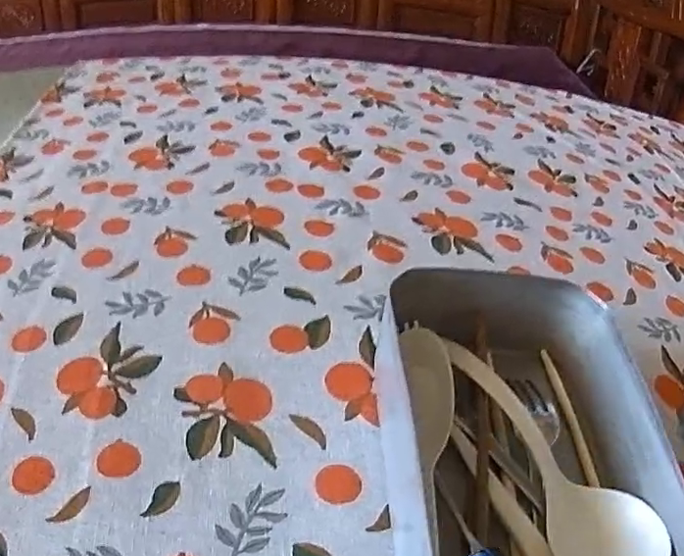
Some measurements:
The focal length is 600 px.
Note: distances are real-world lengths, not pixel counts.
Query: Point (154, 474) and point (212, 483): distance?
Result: 2.7 cm
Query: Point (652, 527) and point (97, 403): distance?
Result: 26.7 cm
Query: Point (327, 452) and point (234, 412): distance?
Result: 4.9 cm
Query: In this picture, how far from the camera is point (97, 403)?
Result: 27.3 cm
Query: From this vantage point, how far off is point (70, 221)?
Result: 39.5 cm
